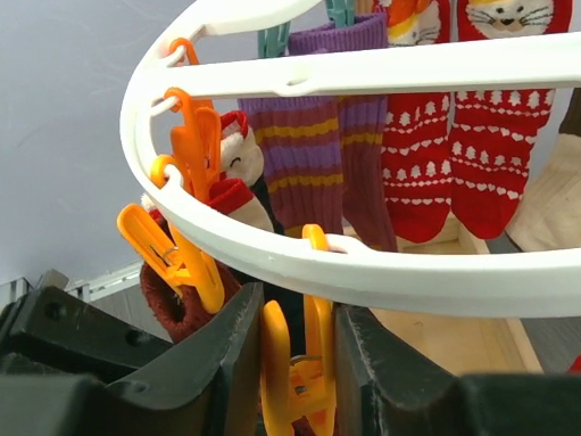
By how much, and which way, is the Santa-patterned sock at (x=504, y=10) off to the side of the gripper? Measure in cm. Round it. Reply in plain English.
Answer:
The TCP must translate sideways to align with the Santa-patterned sock at (x=504, y=10), by 14 centimeters to the right.
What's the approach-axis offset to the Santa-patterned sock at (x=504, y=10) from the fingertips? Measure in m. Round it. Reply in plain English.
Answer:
Measured along the approach axis, the fingertips are short of the Santa-patterned sock at (x=504, y=10) by 0.25 meters.
